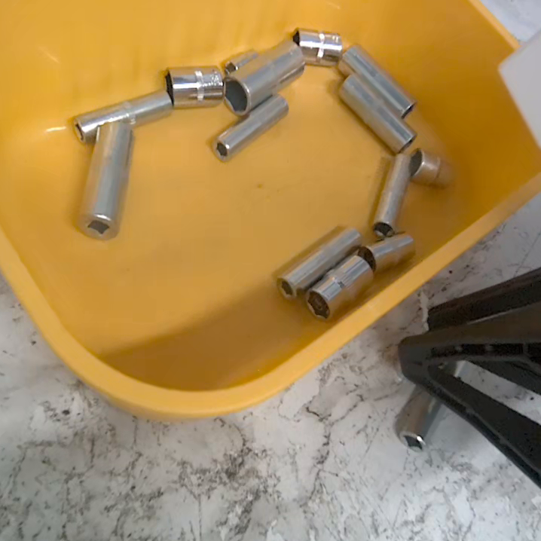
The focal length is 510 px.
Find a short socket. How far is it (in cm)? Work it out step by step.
Location: (191, 84)
Opposite edges: (166, 88), (224, 85)
Span in the image = √((224 − 166)² + (88 − 85)²) = 58 px
True span ≈ 2.7 cm
Distance from the camera = focal length × true span ÷ span in the image = 510 × 2.7 ÷ 58 = 23.7 cm
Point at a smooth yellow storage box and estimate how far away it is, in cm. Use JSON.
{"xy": [161, 310], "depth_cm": 20.0}
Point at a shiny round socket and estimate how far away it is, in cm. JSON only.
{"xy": [432, 172], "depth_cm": 25.5}
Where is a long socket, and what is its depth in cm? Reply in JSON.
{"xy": [266, 115], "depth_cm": 24.0}
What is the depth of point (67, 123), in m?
0.22
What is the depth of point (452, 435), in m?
0.21
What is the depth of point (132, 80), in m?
0.23
